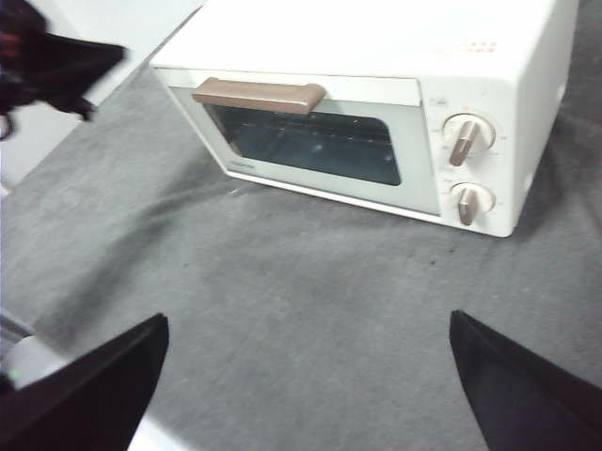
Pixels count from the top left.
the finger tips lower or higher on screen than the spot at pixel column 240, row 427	Higher.
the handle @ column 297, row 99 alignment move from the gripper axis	Left 0.9 cm, then up 4.3 cm.
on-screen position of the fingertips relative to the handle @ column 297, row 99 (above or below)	Below.
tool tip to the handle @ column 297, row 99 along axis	24.6 cm.
